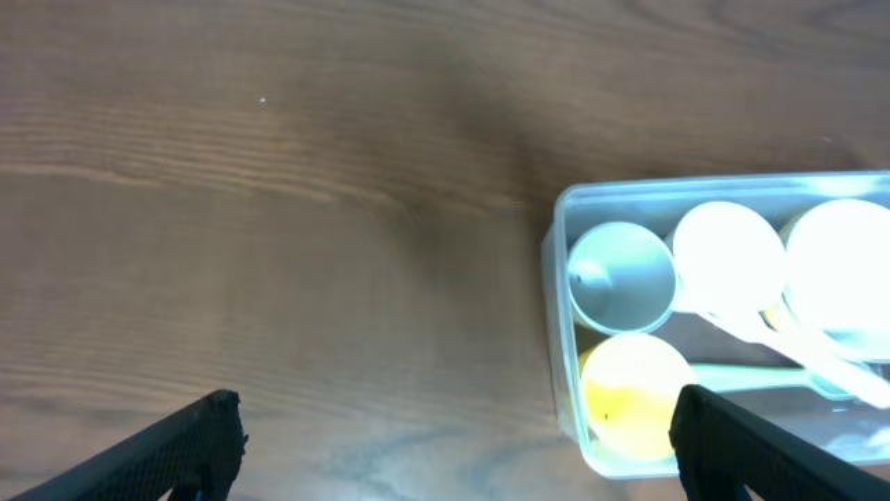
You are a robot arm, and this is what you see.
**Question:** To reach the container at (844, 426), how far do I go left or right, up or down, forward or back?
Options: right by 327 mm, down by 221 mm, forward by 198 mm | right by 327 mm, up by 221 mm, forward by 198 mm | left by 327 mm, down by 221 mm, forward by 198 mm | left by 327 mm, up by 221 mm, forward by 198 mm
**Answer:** right by 327 mm, down by 221 mm, forward by 198 mm

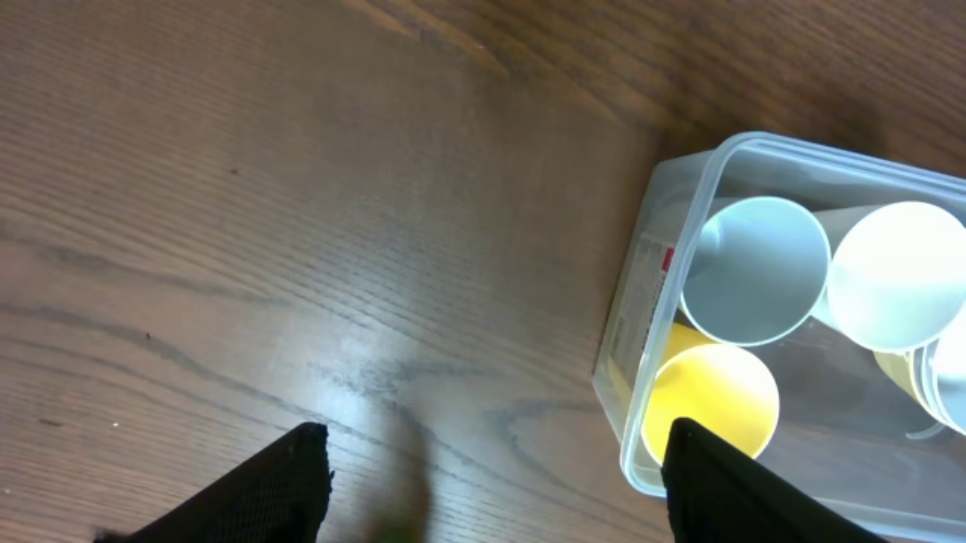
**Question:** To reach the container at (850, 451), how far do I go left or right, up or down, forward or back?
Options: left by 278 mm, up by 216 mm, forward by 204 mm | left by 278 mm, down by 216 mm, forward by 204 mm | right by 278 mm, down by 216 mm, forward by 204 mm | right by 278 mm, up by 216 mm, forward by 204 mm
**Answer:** right by 278 mm, down by 216 mm, forward by 204 mm

